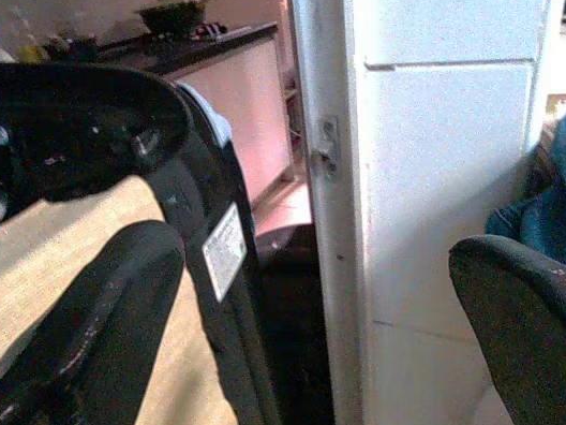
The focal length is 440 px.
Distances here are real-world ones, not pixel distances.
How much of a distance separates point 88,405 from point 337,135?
1.053ft

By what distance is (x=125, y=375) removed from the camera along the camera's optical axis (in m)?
0.073

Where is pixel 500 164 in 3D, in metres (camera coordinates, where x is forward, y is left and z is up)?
(0.332, -0.165, 0.036)

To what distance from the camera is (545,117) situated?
1.040 ft

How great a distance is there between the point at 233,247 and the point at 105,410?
0.793 feet

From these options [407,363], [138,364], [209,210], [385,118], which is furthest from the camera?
[407,363]

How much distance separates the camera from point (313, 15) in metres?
0.320

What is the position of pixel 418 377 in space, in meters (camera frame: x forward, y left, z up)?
(0.472, -0.146, -0.178)

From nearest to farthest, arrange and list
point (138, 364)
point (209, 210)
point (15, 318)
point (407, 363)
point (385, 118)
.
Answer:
point (138, 364) < point (15, 318) < point (209, 210) < point (385, 118) < point (407, 363)

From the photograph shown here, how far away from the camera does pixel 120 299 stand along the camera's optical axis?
0.232 ft

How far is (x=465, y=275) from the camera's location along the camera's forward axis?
0.099m

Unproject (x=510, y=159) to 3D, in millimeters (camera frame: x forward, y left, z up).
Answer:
(327, -171, 40)

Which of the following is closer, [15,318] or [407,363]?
[15,318]

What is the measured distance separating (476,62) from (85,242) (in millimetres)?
275

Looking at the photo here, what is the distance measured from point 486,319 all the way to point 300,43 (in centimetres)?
28.8

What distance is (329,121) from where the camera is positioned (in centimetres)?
35.6

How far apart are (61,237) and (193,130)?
12.6 centimetres

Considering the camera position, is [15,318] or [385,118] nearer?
[15,318]

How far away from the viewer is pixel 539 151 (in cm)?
31.8

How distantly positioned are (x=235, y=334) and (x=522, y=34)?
28.0 cm

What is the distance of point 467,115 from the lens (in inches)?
12.70

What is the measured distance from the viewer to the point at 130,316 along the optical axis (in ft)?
0.243
